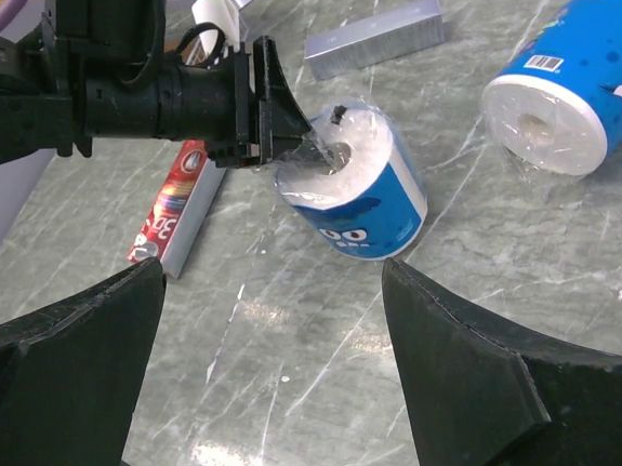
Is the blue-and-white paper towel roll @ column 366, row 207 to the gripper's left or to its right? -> Right
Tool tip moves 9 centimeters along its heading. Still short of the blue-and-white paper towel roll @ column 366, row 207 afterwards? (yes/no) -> Yes
